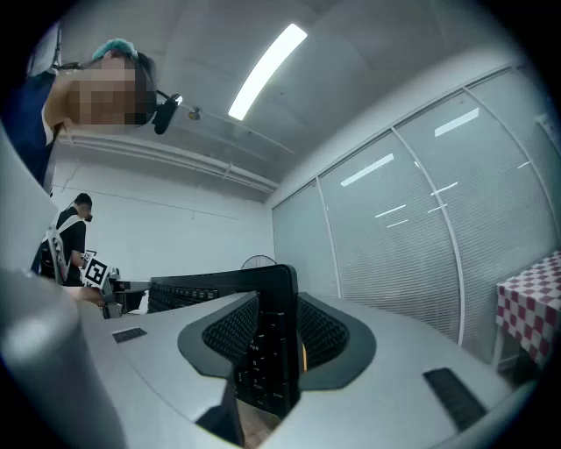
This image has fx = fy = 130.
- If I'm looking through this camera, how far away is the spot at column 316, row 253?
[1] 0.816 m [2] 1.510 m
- [2] 1.510 m
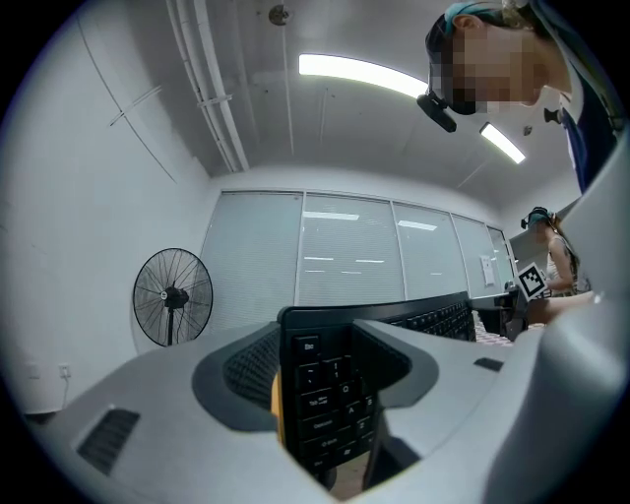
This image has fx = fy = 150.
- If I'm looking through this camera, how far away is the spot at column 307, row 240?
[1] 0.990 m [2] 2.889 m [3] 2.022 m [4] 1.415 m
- [4] 1.415 m
